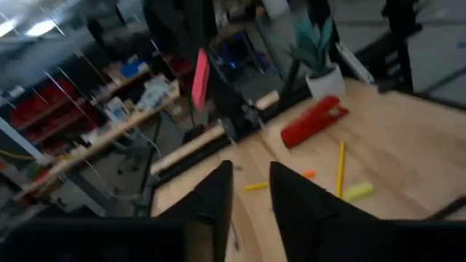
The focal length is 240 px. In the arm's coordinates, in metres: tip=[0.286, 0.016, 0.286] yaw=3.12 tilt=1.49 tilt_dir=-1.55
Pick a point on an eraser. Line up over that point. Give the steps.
Eraser: pixel (200, 76)
Spot straight below the gripper: below the image
Gap right in the image ≈ -0.022 m
Gap up in the image ≈ 0.111 m
Image right, in the arm's axes = (cos(yaw), sin(yaw)) = (cos(3.12), sin(3.12)) = (-1.000, 0.022)
Image up, in the arm's axes = (-sin(yaw), cos(yaw)) = (-0.022, -1.000)
Move = gap right × image right + gap up × image up = -0.022 × (-1.000, 0.022) + 0.111 × (-0.022, -1.000) = (0.020, -0.111) m
New position = tip + move = (0.286, 0.016) + (0.020, -0.111) = (0.306, -0.095) m
Length of the move = √(0.020² + (-0.111)²) = 0.113 m
Lined up to begin with (within 0.02 m)? 0.113 ≥ 0.02, so no
